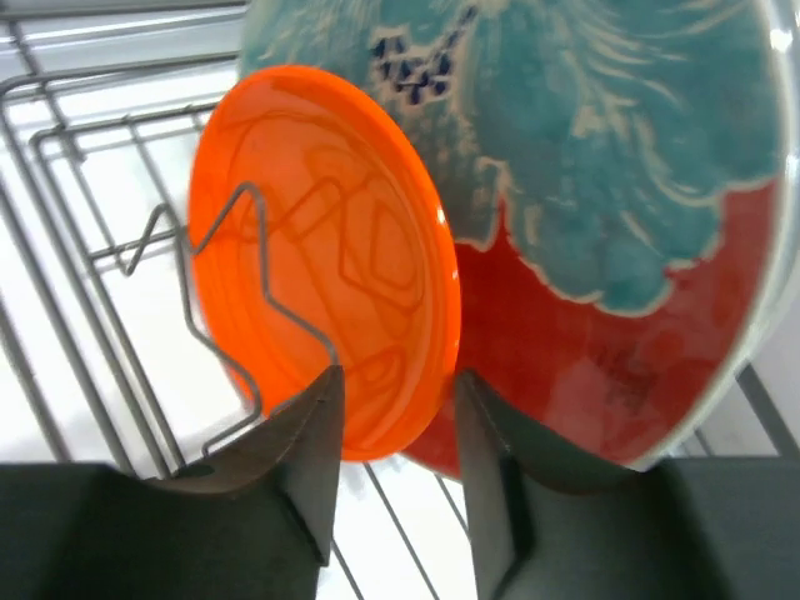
[request] Which way is the small orange round plate located at column 325, row 250 from the fingertips, left or right, and how far?
[reply] 2.8 cm left
[request] fingertips to the red-and-teal floral plate located at column 600, row 225 under 4 cm?
[reply] no
[request] Checking: how far is the small orange round plate located at column 325, row 250 from my camera right now?
[reply] 18.6 cm
